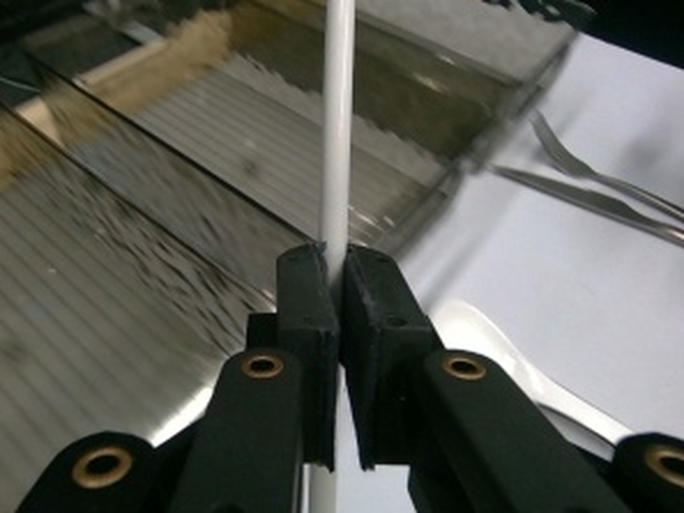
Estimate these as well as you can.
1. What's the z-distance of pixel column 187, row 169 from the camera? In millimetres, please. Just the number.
250
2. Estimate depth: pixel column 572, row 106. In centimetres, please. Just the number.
45.3
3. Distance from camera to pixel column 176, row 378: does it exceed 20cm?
Yes
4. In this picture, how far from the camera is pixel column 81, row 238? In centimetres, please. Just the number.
29.8
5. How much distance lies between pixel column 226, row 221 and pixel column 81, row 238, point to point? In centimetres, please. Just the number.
11.0
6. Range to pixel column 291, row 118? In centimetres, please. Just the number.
39.8
